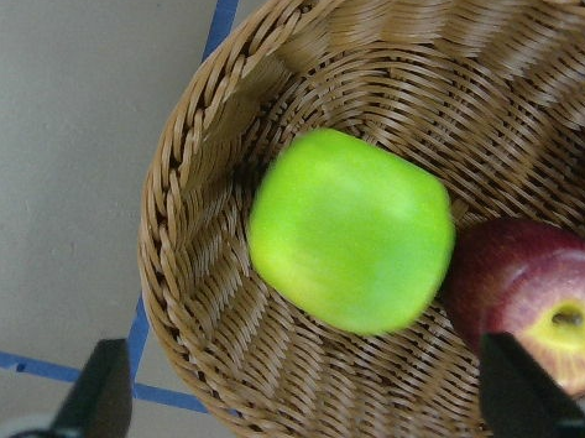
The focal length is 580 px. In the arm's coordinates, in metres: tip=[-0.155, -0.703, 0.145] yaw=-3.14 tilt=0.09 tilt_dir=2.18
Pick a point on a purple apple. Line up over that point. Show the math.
Purple apple: at (523, 277)
Spot straight below the gripper: (276, 241)
Offset right in the image ≈ 0.107 m
Offset up in the image ≈ -0.020 m
Image right, in the arm's axes = (cos(yaw), sin(yaw)) = (cos(-3.14), sin(-3.14)) = (-1.000, -0.002)
Image up, in the arm's axes = (-sin(yaw), cos(yaw)) = (0.002, -1.000)
Move = offset right × image right + offset up × image up = 0.107 × (-1.000, -0.002) + (-0.020) × (0.002, -1.000) = (-0.107, 0.020) m
Goal = tip + move = (-0.155, -0.703) + (-0.107, 0.020) = (-0.262, -0.683) m
Length of the move = √((-0.107)² + 0.020²) = 0.109 m
Lined up before moving (within 0.02 m)? 0.109 ≥ 0.02, so no
